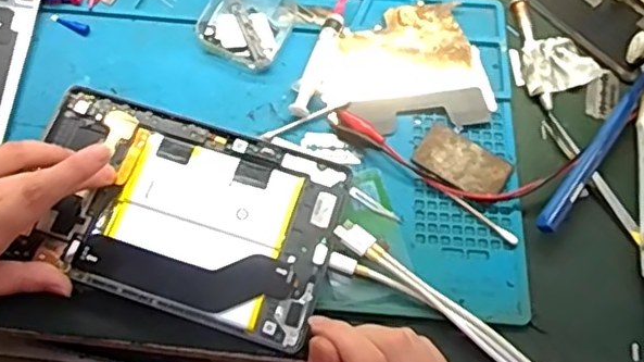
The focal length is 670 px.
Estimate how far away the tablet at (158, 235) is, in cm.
43.7
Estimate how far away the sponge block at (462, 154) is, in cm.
45.9
